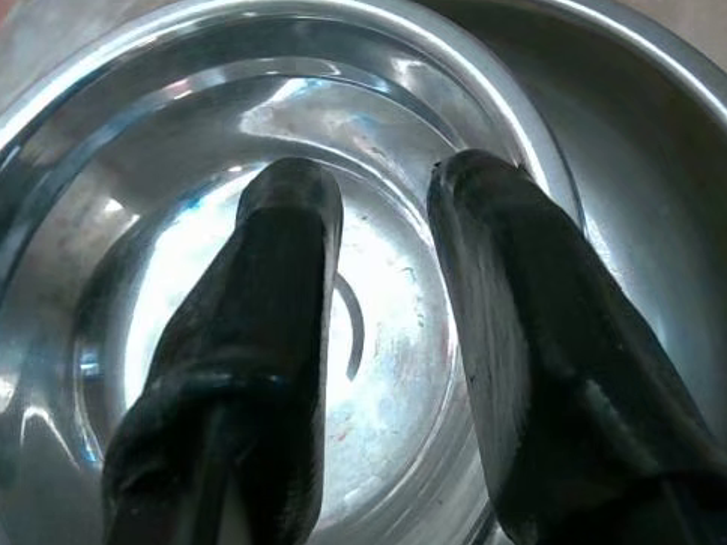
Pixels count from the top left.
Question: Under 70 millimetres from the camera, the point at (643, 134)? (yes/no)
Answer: no

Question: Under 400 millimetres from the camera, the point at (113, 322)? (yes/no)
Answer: yes

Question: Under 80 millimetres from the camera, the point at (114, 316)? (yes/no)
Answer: no

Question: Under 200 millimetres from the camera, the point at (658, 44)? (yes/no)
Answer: yes

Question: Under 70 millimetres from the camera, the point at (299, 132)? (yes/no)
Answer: no

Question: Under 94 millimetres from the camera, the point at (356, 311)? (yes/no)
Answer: no

